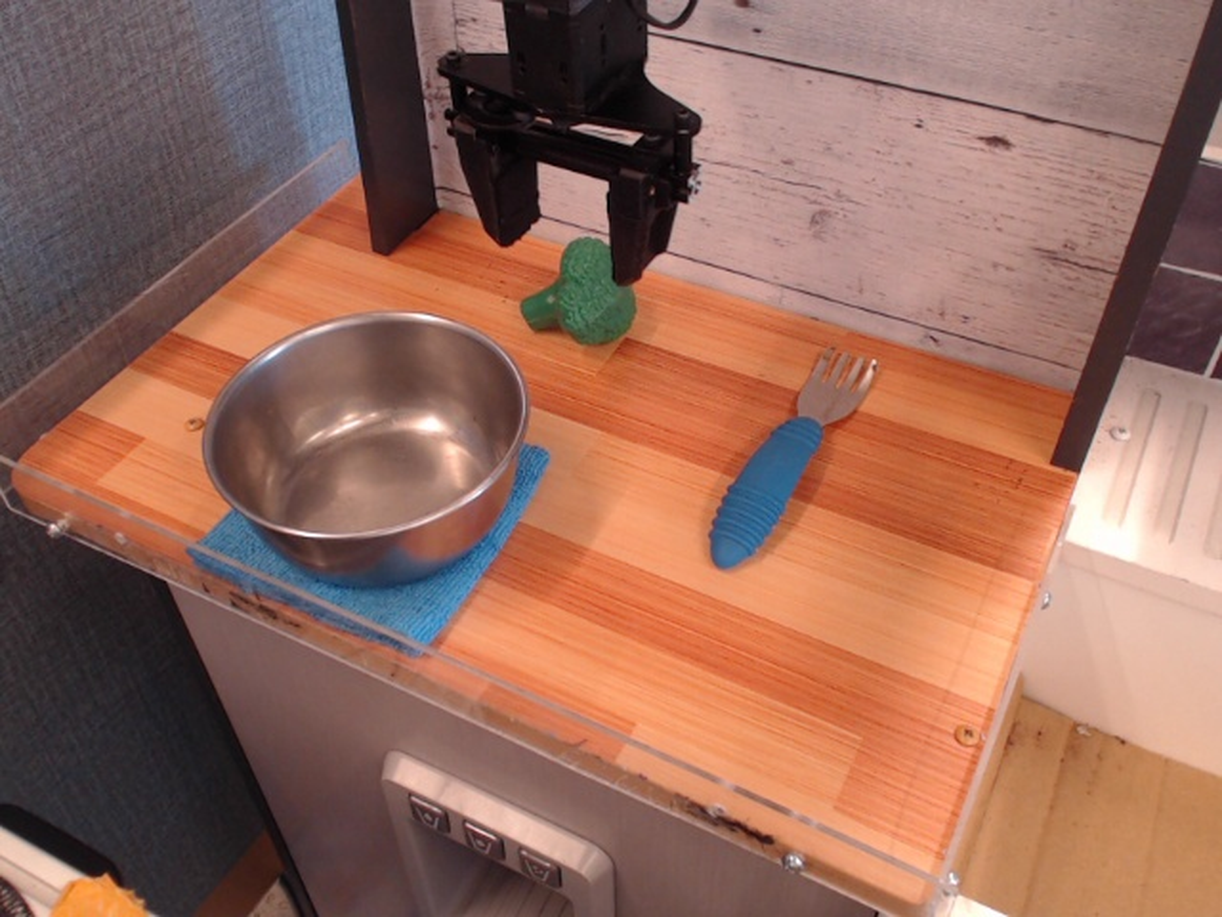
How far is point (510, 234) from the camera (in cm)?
44.8
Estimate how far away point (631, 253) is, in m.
0.409
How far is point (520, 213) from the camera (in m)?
0.448
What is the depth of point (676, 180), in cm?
38.8
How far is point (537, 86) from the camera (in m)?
0.385
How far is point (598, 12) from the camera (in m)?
0.371
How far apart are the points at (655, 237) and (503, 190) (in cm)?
6.0
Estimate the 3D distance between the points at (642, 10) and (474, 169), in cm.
8.1
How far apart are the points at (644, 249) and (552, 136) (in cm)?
5.1
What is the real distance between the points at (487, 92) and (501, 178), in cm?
3.6
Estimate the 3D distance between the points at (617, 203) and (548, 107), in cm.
3.9
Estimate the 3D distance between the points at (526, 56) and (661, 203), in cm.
6.7
